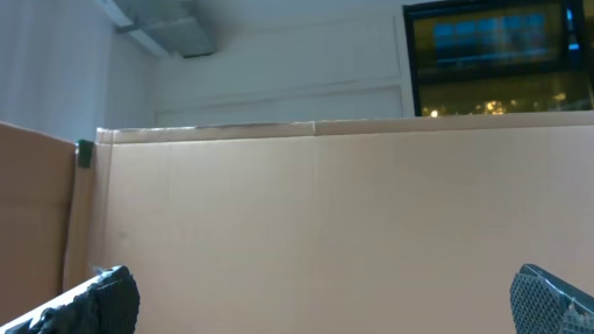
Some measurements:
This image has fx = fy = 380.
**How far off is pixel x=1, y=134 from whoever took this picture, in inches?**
27.6

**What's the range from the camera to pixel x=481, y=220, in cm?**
78.3

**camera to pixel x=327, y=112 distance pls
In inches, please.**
109.9

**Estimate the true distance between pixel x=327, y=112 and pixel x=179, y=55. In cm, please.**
136.4

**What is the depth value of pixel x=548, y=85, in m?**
2.439

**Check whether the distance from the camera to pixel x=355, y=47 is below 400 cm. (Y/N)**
Y

